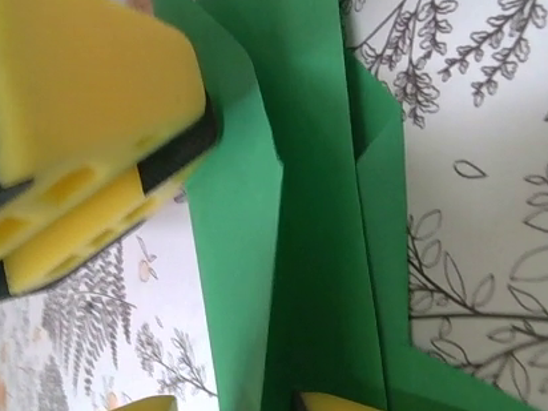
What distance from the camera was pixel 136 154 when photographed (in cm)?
8.8

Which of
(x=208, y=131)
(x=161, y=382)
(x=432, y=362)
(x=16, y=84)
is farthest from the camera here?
(x=161, y=382)

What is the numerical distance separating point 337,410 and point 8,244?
60 millimetres

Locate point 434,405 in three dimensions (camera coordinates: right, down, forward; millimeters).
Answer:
(26, 33, 87)

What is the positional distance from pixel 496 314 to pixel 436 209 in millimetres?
19

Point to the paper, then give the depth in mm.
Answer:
(307,166), 110 mm

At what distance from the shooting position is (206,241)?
13.5 centimetres

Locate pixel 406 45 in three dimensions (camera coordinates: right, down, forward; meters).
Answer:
(0.023, -0.028, 0.095)

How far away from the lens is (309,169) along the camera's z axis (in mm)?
110

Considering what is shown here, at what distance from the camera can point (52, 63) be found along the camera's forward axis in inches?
2.77

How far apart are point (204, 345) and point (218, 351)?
20 mm

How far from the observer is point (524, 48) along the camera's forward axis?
7.8cm

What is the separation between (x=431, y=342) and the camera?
8.9 centimetres

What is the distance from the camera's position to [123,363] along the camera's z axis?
0.663 feet

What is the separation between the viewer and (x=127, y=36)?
8.1cm

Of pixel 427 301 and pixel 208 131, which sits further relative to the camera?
pixel 208 131

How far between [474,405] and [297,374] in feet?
0.12

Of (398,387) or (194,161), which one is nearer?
(398,387)
